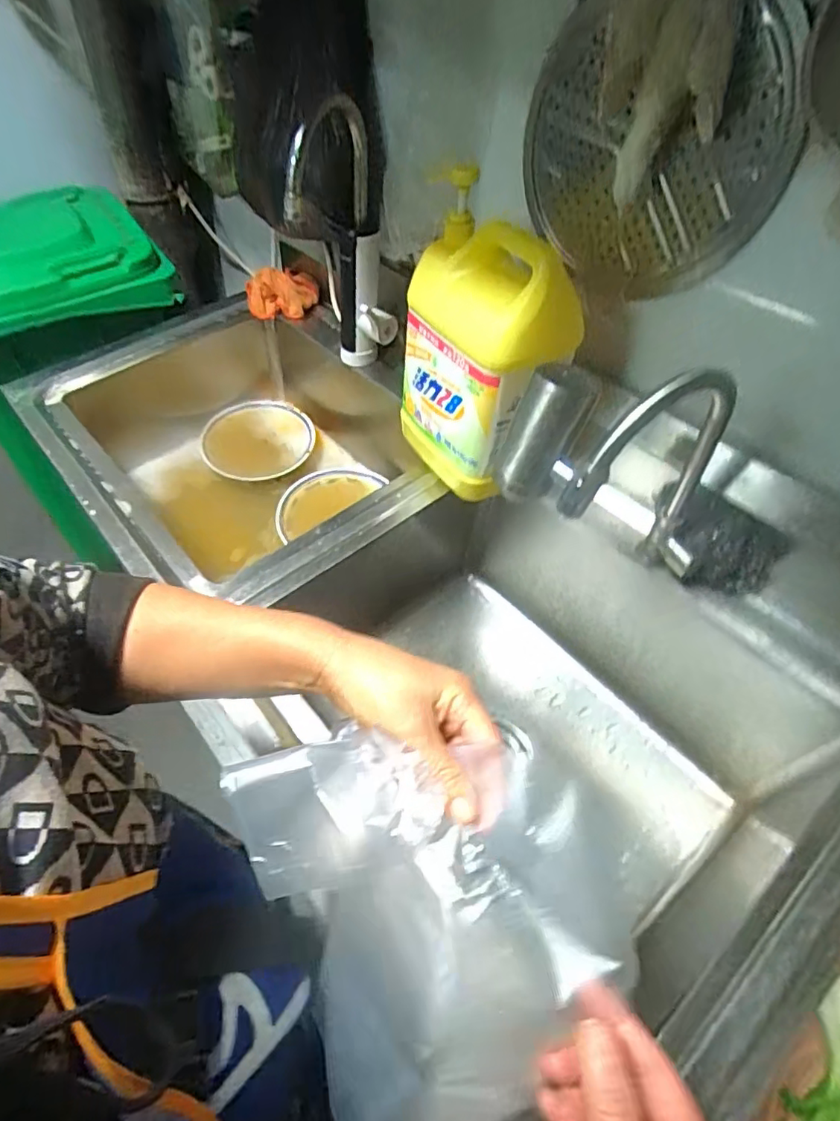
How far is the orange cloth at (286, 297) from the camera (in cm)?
102.8
